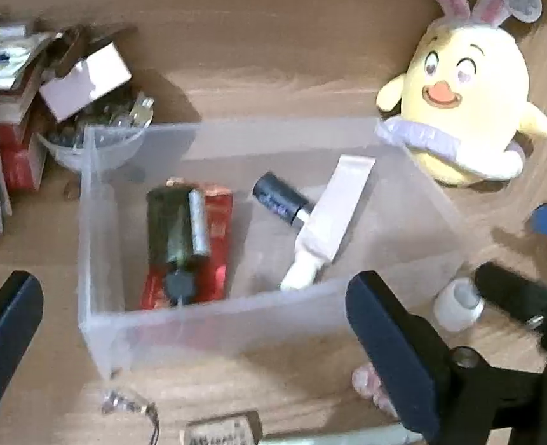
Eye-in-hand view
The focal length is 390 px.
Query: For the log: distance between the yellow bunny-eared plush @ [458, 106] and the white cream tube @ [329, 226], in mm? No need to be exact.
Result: 187 mm.
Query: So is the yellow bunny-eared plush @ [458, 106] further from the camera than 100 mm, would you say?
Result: Yep.
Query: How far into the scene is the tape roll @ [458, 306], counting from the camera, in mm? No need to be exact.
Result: 282 mm.
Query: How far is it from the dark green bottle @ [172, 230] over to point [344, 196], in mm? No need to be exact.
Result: 150 mm.
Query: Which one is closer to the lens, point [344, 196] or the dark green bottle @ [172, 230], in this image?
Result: The dark green bottle @ [172, 230].
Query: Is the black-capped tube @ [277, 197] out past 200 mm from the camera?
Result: Yep.
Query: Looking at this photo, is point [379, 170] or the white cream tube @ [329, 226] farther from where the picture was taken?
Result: Point [379, 170].
